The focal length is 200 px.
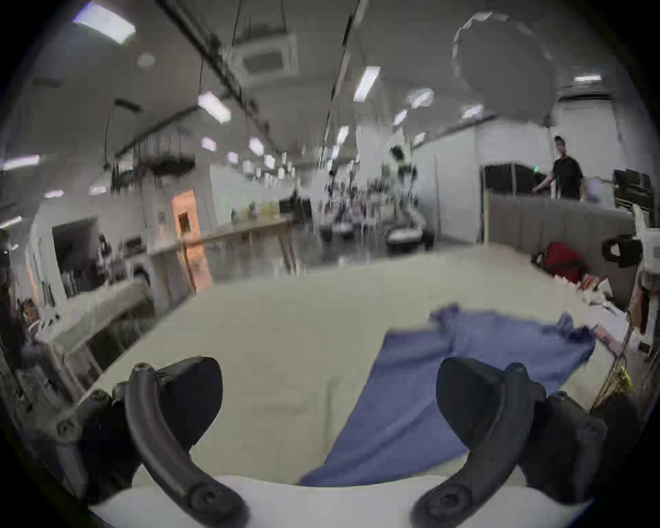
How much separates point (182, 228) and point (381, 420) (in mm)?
8304

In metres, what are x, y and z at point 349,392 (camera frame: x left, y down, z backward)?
(-0.039, 0.262, -0.346)

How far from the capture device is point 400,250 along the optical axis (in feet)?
8.292

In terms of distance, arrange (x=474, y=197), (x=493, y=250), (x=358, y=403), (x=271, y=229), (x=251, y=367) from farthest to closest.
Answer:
(x=474, y=197), (x=271, y=229), (x=493, y=250), (x=251, y=367), (x=358, y=403)

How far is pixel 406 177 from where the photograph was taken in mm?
2290

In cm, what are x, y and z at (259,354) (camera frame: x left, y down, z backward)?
(20.2, 25.6, -49.7)

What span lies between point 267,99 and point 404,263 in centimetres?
734.8

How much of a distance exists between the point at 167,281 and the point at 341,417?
273.5 cm

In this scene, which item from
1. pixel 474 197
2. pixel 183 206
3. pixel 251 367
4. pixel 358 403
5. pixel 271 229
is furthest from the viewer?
pixel 183 206

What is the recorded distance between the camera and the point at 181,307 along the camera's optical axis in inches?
34.47

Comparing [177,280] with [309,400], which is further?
[177,280]

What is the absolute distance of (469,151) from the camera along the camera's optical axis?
6.635ft

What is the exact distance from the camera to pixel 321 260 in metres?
3.366

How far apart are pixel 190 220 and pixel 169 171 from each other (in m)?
2.016

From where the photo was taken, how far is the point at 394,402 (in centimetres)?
29.7

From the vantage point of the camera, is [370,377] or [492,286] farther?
[492,286]

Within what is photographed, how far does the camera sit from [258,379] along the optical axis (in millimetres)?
401

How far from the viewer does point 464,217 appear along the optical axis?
2.519 metres

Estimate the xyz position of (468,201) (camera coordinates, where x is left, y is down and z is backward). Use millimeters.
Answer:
(-2062, -939, -2365)

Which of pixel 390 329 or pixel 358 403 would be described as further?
pixel 390 329

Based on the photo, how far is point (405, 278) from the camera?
2.917 ft

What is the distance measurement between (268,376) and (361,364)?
0.226 meters

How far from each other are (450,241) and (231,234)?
3262 mm
